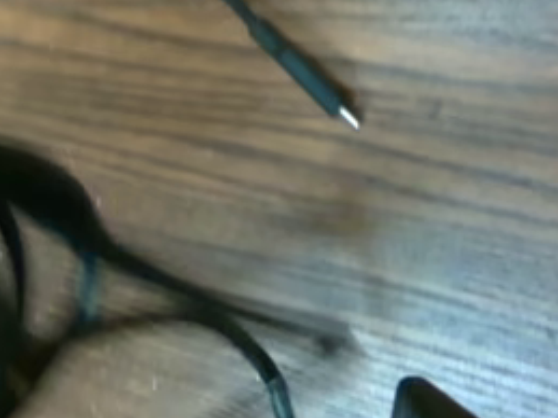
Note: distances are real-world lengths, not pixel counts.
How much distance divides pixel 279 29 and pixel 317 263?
72mm

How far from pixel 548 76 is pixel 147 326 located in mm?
152

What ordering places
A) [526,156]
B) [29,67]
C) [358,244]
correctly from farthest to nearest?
[29,67] → [358,244] → [526,156]

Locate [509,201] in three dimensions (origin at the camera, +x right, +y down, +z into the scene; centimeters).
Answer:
(5.9, -0.2, 19.3)

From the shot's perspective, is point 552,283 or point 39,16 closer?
point 552,283

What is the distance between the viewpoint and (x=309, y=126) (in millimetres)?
206

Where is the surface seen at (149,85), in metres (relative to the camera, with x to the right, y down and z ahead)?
(-0.042, -0.040, 0.220)

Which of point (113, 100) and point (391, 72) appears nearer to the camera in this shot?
point (391, 72)

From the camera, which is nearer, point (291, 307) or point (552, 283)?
point (552, 283)

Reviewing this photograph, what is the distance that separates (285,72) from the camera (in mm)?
204

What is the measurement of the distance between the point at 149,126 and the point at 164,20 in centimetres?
3.5

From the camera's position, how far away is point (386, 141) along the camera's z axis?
199mm

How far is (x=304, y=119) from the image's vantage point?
20.6cm

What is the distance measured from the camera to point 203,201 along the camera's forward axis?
22.6cm

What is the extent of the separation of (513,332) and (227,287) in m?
0.086

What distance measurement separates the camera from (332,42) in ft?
0.644

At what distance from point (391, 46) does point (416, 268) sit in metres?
0.063

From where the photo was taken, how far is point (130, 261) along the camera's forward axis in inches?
9.61

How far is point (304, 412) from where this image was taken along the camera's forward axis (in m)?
0.236

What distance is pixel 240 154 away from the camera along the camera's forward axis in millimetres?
216

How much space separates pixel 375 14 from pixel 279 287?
0.292 ft

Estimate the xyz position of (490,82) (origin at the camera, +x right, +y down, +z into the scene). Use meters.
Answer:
(0.053, -0.033, 0.185)

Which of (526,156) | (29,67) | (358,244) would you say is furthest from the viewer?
(29,67)
